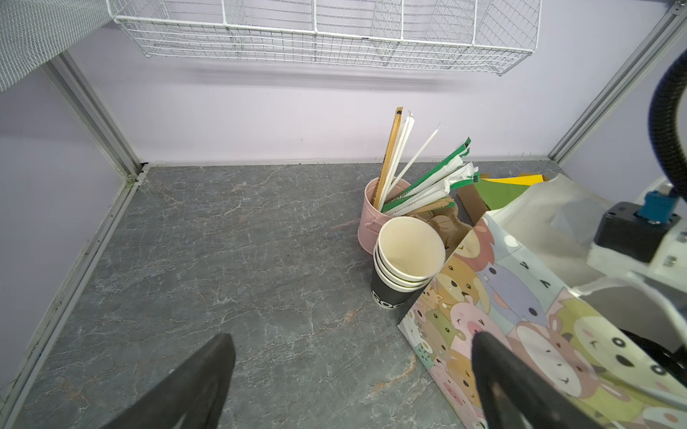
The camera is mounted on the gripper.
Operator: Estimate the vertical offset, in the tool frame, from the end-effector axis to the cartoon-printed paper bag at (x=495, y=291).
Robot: down by 2.2 in
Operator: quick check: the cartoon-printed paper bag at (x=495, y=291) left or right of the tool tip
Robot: right
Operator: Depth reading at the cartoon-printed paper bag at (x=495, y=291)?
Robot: around 7.8 in
